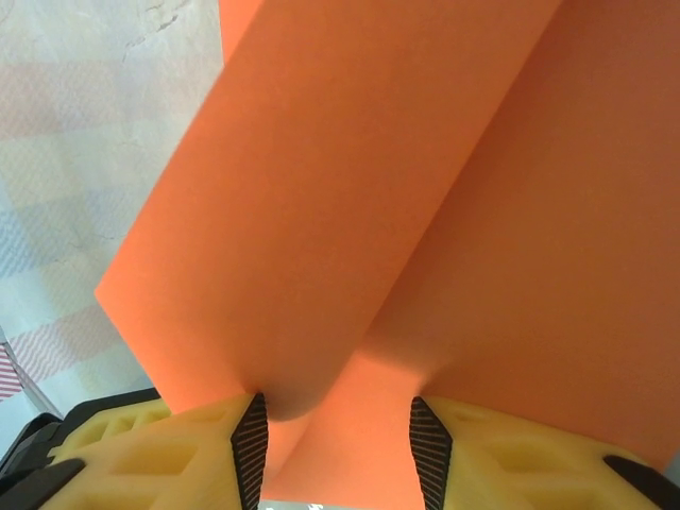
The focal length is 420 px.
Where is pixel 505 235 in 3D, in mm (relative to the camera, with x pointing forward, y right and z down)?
(62, 25, -3)

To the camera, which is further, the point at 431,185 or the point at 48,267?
the point at 48,267

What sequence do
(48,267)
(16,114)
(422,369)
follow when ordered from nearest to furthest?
(422,369) → (16,114) → (48,267)

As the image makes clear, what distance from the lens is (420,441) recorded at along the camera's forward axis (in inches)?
3.51

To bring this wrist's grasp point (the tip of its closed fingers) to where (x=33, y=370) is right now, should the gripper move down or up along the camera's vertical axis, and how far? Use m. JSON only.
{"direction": "down", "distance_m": 0.098}

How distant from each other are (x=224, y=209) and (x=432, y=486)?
0.065m

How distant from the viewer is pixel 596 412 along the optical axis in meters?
0.066

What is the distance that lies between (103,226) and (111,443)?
13.1 cm

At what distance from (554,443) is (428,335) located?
1.01 inches

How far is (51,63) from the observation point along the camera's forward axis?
15.0 centimetres

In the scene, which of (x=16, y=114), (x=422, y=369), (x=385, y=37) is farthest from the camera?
(x=16, y=114)

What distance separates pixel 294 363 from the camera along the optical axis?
8.3 cm

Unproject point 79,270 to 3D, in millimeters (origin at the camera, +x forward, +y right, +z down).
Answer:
(221, -136, 7)

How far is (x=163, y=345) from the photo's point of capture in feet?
0.289

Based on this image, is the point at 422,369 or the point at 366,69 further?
the point at 422,369

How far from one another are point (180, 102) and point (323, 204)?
0.218 feet

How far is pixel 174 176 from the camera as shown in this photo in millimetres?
72

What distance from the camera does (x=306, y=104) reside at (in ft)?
0.197

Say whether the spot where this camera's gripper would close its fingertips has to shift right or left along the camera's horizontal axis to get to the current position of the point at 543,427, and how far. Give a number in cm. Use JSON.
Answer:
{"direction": "right", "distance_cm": 3.4}

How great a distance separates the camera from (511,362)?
7.0cm

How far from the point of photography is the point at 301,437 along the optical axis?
0.097 meters

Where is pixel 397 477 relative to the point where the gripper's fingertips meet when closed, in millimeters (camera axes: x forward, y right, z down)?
(5, 13, 17)

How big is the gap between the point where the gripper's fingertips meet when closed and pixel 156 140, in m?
0.093

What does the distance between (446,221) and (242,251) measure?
0.115ft

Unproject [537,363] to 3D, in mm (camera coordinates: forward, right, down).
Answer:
(67, 33, 17)

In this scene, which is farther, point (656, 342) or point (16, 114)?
point (16, 114)
